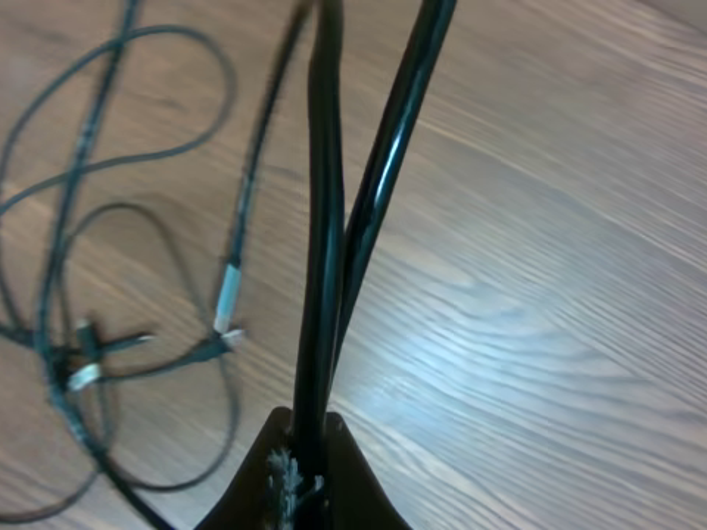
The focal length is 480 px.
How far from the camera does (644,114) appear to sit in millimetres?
384

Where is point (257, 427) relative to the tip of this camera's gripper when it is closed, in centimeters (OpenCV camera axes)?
(-6.0, 8.2, 24.1)

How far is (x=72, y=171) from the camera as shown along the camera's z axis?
13.73 inches

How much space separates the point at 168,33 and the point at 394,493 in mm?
388

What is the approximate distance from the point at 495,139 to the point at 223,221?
21.6 cm

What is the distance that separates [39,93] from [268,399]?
0.977 feet

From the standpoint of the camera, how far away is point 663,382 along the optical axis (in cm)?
35.9

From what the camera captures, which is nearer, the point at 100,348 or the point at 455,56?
the point at 100,348

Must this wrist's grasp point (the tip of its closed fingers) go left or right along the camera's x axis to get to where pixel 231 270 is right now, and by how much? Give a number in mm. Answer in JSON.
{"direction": "left", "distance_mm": 81}

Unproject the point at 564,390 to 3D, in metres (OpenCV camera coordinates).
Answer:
(0.150, 0.090, 0.353)

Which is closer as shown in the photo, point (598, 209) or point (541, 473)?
point (541, 473)

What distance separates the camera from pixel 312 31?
37.5 centimetres

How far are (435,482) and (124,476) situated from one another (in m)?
0.220

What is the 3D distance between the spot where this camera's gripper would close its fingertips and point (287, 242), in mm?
266

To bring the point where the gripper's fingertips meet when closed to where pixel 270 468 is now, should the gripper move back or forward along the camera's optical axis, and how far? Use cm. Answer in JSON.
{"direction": "back", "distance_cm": 2.8}

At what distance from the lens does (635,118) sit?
0.383 m

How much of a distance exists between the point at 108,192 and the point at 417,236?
0.236 meters

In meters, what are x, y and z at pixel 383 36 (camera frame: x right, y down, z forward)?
(0.023, -0.180, 0.379)

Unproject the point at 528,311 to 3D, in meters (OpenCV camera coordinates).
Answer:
(0.126, 0.034, 0.359)

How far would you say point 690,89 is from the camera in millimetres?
388

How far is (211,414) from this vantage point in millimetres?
334

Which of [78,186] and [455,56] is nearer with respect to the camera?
[78,186]

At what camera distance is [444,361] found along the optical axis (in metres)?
0.350

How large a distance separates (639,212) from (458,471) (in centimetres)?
23.3

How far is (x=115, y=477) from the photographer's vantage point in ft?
1.062
